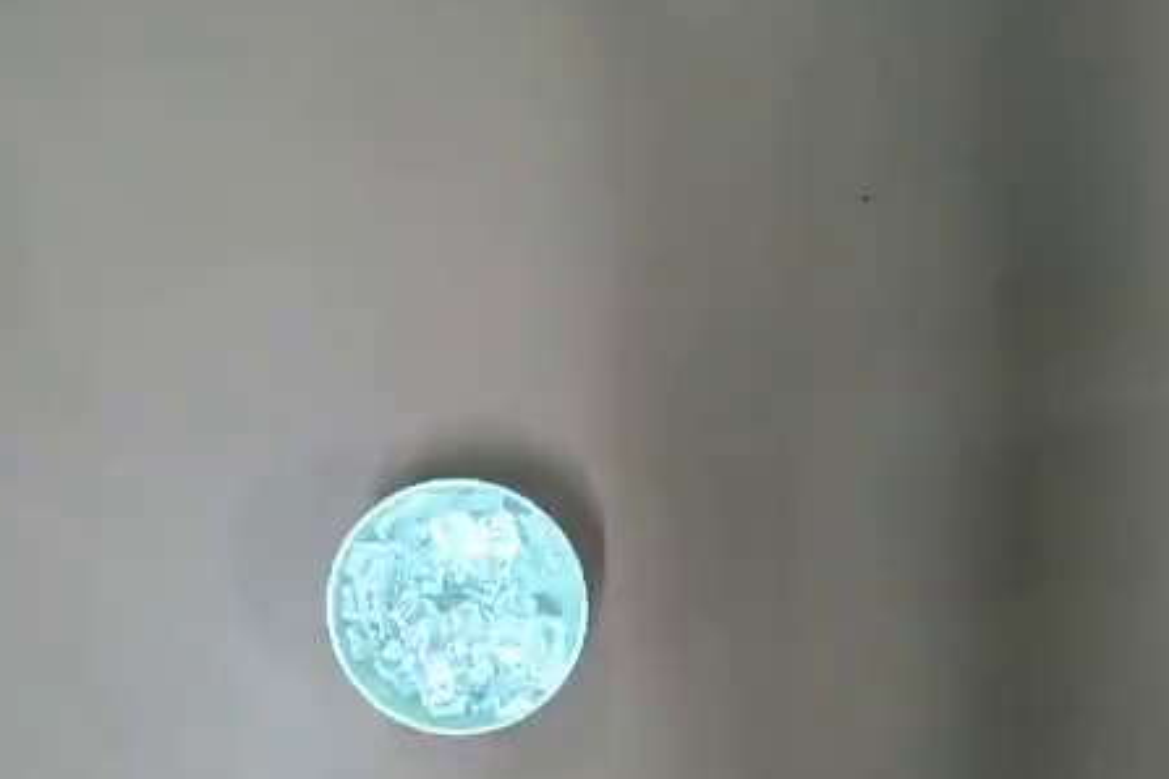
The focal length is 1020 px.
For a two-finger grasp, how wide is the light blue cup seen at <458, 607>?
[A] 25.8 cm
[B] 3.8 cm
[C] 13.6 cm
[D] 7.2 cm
[C]

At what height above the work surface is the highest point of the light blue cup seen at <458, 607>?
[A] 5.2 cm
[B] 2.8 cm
[A]

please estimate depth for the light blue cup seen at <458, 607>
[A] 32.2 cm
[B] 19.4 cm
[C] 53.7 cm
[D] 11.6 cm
[C]

